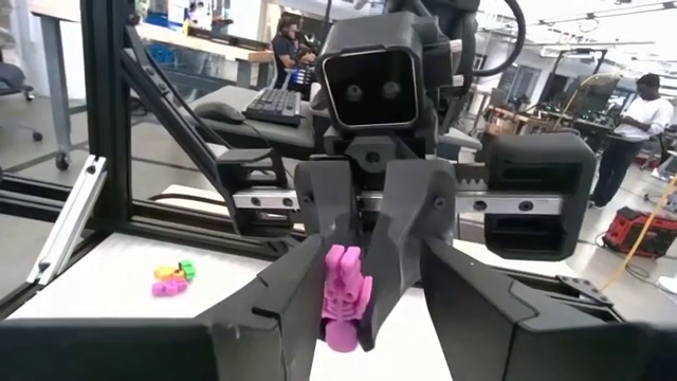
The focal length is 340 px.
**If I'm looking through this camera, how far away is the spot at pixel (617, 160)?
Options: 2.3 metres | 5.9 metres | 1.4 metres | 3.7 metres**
3.7 metres

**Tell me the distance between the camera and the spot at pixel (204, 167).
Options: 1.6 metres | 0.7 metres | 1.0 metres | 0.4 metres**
0.4 metres

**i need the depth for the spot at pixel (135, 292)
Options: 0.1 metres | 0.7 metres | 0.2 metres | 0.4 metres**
0.4 metres

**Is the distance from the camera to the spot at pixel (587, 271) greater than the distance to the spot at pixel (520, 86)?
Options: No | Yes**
No

